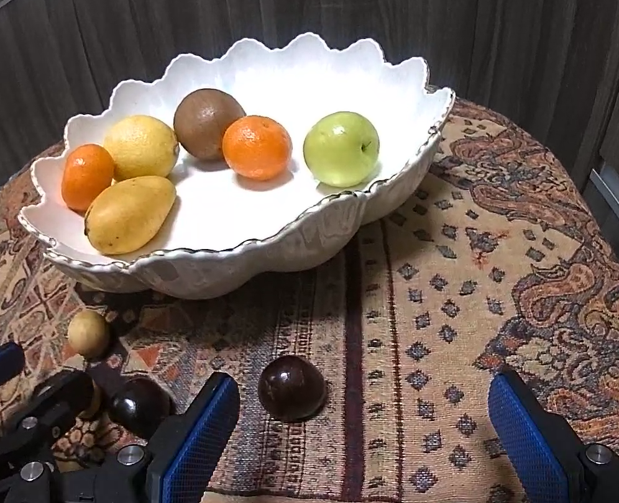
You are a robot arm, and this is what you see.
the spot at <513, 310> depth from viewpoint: 17.1 cm
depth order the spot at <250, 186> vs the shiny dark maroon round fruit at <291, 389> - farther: The spot at <250, 186>
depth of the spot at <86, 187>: 22.0 cm
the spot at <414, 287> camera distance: 19.2 cm
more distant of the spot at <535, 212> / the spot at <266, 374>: The spot at <535, 212>
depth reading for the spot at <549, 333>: 15.8 cm
